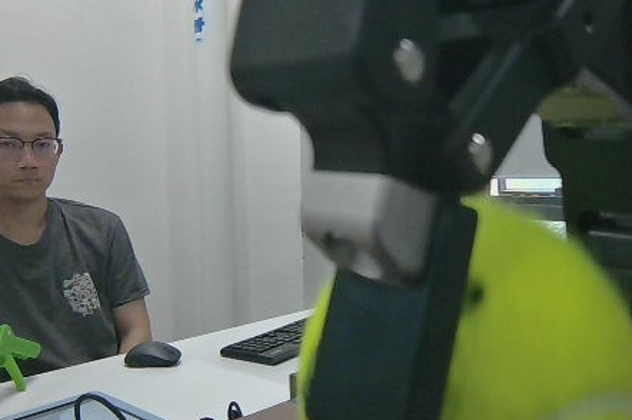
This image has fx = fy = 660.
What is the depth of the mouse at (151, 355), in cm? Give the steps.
Real size ≈ 10.1 cm
Opposite edges: (126, 355), (180, 355)
Size in pixels = 180 − 126 = 54 px
Distance = focal length × real size / size in pixels = 660 × 10.1 / 54 = 123.4 cm
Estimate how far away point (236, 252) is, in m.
2.64
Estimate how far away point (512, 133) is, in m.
0.11
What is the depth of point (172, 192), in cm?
270.9
